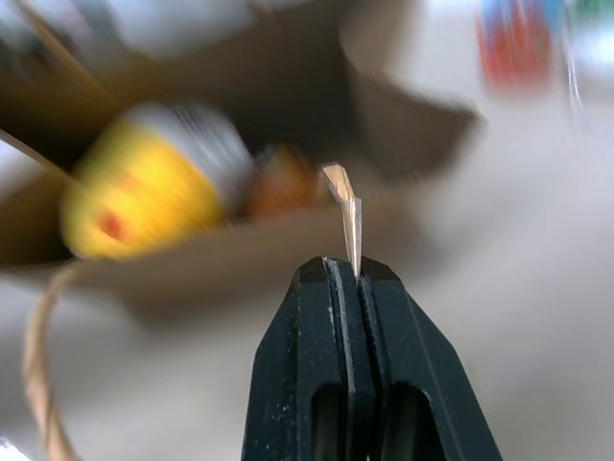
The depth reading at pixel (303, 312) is 0.066 m.
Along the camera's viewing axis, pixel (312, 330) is 0.063 m out.
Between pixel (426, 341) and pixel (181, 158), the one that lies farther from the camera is pixel (181, 158).
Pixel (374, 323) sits 0.065 m from the camera.
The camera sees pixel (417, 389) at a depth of 0.055 m.
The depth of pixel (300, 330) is 0.063 m.
